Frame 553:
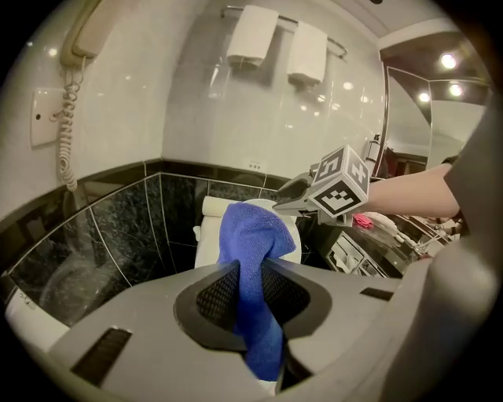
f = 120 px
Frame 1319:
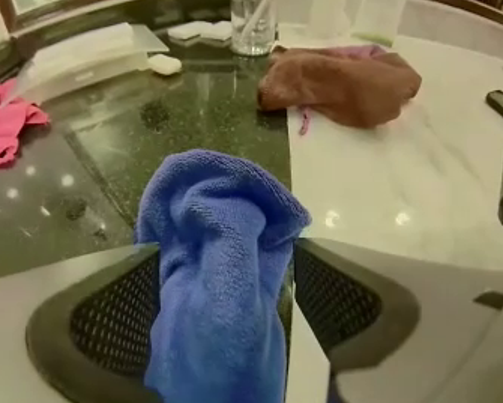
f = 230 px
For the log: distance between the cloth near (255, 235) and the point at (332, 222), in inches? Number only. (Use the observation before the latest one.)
6.7
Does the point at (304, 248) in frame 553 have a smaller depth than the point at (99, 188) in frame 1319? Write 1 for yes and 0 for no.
0
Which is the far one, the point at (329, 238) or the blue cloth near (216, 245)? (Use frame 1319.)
point at (329, 238)
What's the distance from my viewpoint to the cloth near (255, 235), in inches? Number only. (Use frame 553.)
3.8
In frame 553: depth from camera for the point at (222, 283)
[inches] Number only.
2.7
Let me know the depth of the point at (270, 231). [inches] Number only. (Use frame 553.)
4.0
